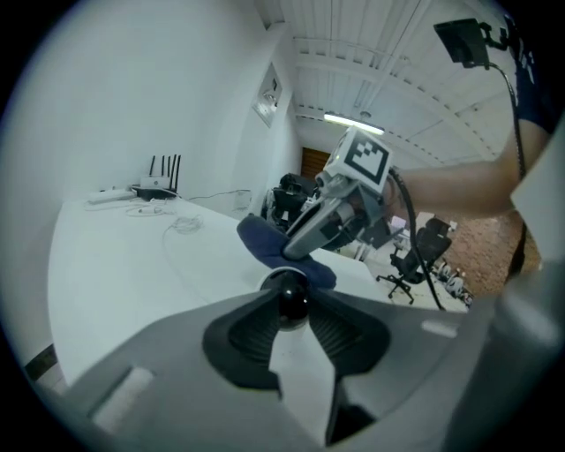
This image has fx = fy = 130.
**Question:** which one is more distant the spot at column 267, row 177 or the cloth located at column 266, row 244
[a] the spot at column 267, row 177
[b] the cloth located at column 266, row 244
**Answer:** [a] the spot at column 267, row 177

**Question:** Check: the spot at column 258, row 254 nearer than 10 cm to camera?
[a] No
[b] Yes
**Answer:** [a] No

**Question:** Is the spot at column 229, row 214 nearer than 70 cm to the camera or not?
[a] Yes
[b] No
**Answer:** [b] No

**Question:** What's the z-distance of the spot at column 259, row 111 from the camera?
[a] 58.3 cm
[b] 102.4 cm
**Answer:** [b] 102.4 cm

